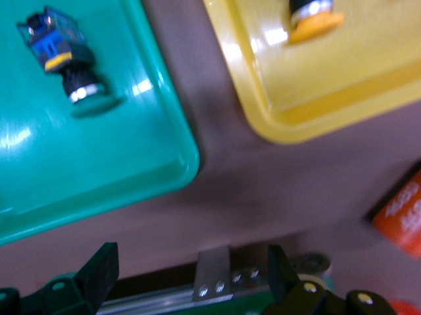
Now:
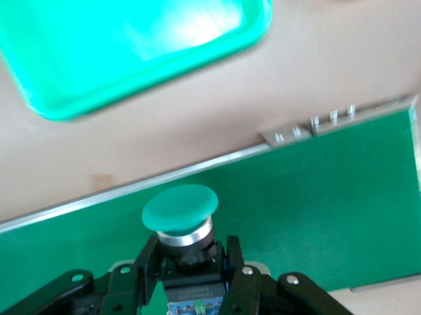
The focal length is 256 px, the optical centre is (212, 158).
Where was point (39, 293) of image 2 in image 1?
on the gripper
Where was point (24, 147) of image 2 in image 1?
out of view
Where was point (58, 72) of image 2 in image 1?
out of view
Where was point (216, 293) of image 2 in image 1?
out of view
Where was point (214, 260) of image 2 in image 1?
moved
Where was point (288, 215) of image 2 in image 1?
out of view
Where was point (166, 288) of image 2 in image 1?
moved
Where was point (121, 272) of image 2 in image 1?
on the gripper
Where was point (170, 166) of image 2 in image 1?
hidden
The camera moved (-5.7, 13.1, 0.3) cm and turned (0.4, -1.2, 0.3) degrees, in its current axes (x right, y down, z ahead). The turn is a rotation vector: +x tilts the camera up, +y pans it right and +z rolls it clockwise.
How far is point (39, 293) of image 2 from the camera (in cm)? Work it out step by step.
Match in image 1: it moves with the camera, so can't triangulate
Depth ≈ 9.9 cm
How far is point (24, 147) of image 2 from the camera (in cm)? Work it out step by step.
Match in image 1: out of view, so can't triangulate
Depth ≈ 29.5 cm
